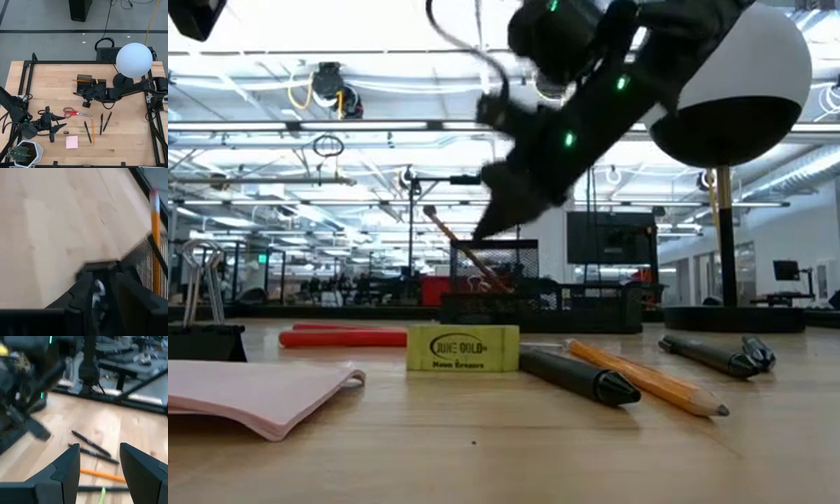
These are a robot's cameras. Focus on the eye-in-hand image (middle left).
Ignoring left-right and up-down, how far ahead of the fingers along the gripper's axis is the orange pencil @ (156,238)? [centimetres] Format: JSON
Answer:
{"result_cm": 5.4}
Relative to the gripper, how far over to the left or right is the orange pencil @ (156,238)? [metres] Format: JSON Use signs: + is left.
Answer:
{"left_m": -0.058}
